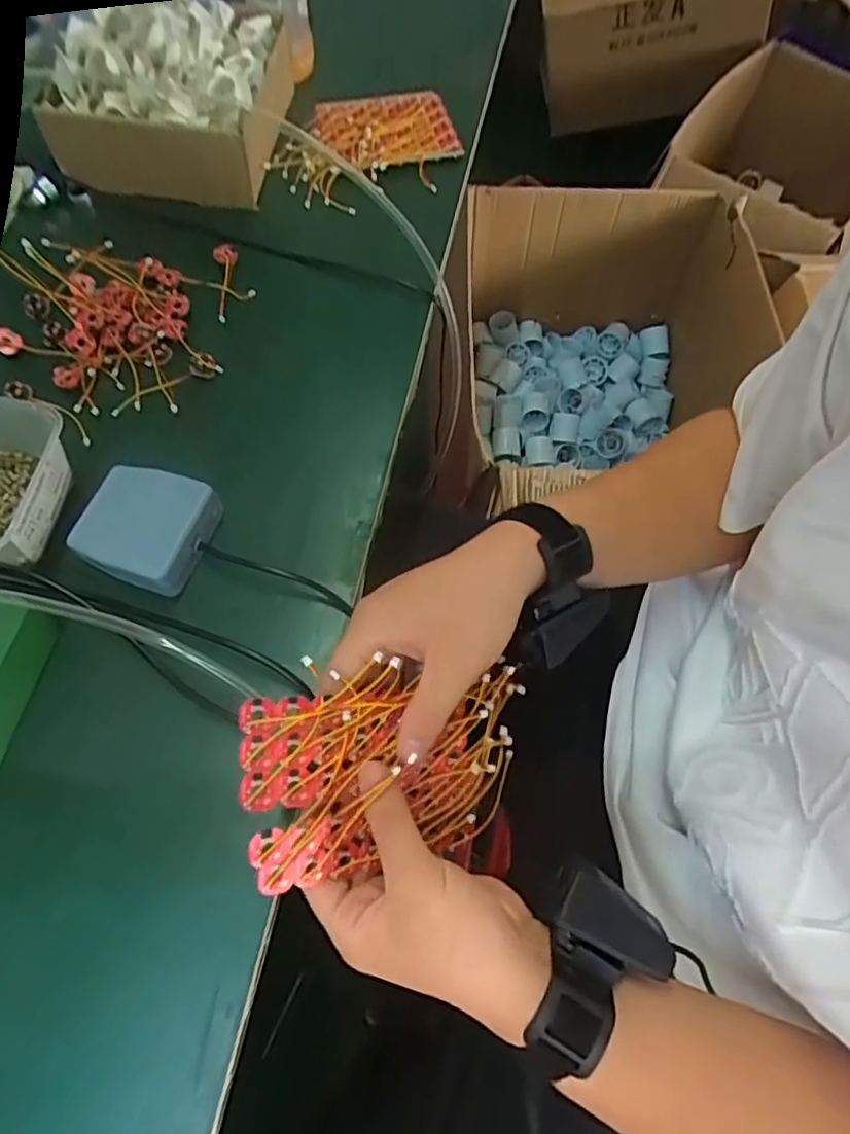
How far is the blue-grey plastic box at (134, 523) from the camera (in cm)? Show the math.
Edges: (177, 474), (118, 580)
Real size: about 8.4 cm
Size in pixels = sqrt((177 - 118)^2 + (580 - 474)^2) = 121 px
Focal length: about 650 px
Distance from the camera = focal length * real size / size in pixels = 650 * 8.4 / 121 = 45.1 cm
